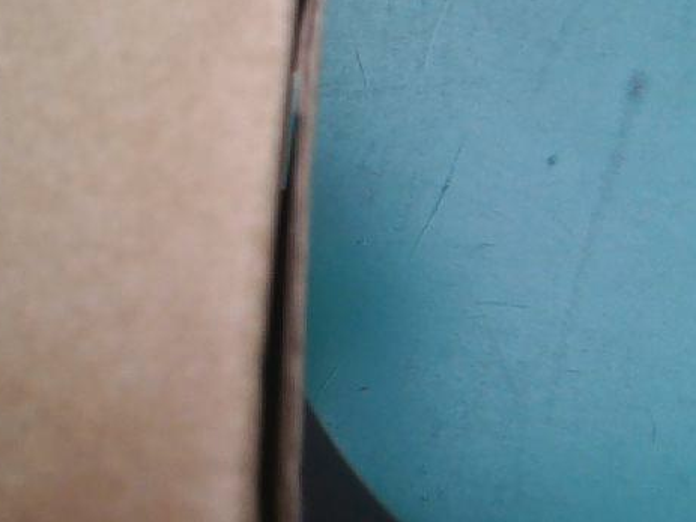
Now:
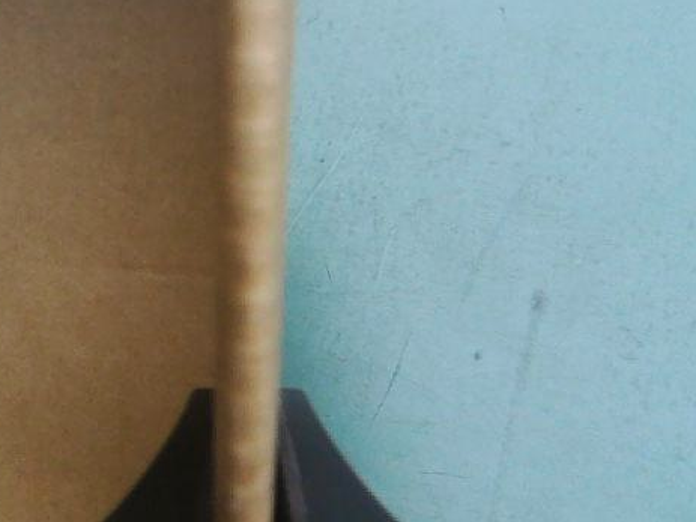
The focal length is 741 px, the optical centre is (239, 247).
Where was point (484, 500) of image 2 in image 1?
[552, 332]
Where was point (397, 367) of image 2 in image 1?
[448, 180]
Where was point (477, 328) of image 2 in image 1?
[553, 125]
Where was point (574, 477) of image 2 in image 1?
[668, 303]
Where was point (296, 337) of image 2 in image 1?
[322, 149]
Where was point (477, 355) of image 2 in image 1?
[551, 160]
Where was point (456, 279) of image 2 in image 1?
[528, 62]
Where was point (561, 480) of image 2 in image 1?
[650, 307]
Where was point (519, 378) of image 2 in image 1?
[604, 186]
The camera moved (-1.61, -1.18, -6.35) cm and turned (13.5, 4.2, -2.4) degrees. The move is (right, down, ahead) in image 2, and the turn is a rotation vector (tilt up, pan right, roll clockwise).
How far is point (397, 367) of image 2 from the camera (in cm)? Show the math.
Match in image 1: (448, 180)
Lens distortion: small
Without the rotation = (448, 180) rotated by (-13.5, -4.2, 2.4) degrees = (391, 363)
Shift in x = 391 - 397 = -6 px, too small to triangulate
Depth by eye ≈ 34.1 cm
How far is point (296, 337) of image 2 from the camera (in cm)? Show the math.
Match in image 1: (322, 149)
Lens distortion: small
Without the rotation = (322, 149) rotated by (-13.5, -4.2, 2.4) degrees = (267, 327)
Shift in x = 267 - 296 = -29 px
Pixels from centre = 267 - 239 = 28 px
Depth = (focal length · move right - pixels from centre · move ahead) / shift = (741 · (-1.61) - 28 · (-6.35)) / (-29) = (-1193.01 - (-177.8)) / (-29) = -1015.21 / (-29) = 35.0 cm
